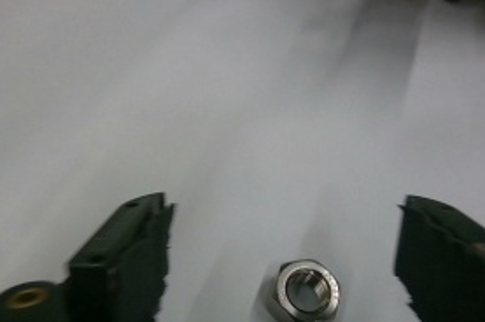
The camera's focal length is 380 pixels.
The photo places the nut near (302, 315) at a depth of 11.5 cm.
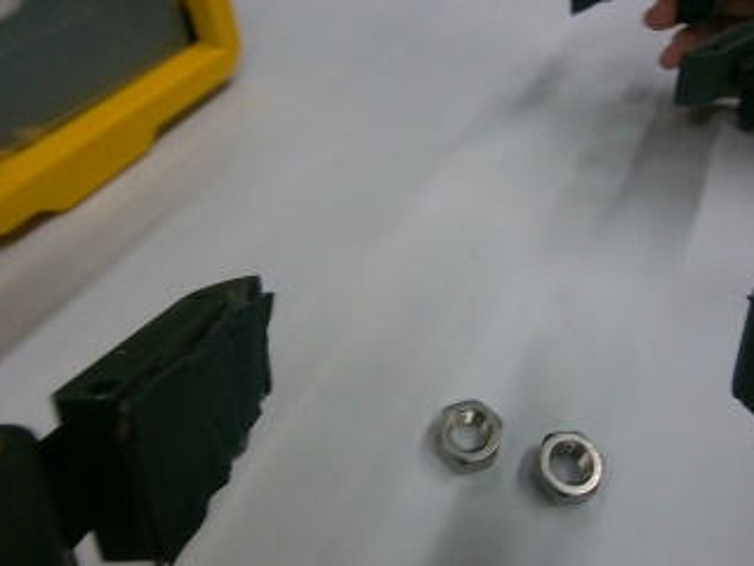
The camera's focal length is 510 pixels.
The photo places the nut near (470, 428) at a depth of 17.6 cm.
